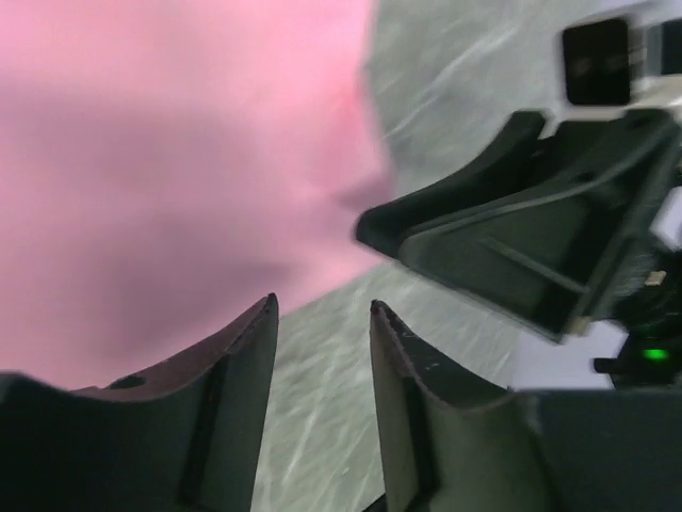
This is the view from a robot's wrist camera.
> At what distance from the camera does the spot at x=521, y=98 appear? I need it in inches. No need to be exact.
18
> Quick one: how much further out is the spot at x=311, y=374 than the spot at x=408, y=353? I need it in inches. No need to be exact.
9
> Measure the straight-line distance from the spot at x=83, y=81 to the spot at x=311, y=374. I need it in inches. No need to be exact.
9
> Quick one: how much further out is the spot at x=299, y=384 than the spot at x=644, y=98? I need it in inches. No need to be exact.
5
